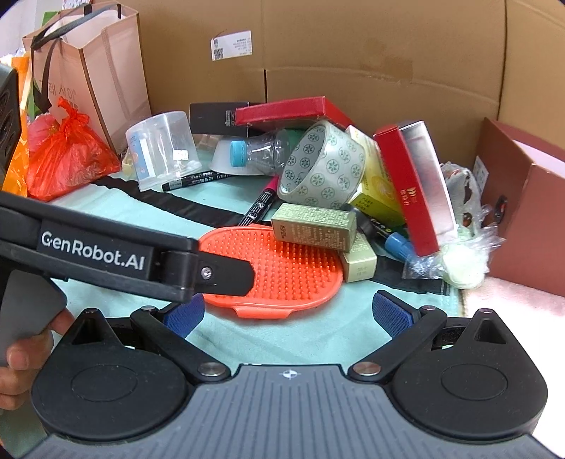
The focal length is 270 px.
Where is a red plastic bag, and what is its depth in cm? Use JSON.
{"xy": [67, 159], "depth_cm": 32.0}
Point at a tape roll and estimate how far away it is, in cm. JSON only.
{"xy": [321, 169], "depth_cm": 21.2}
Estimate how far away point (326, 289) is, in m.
0.172
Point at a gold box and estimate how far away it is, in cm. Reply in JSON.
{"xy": [314, 226], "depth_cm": 18.4}
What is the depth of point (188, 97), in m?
0.395
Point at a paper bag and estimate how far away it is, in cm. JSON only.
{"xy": [88, 74], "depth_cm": 24.3}
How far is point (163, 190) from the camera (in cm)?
31.9
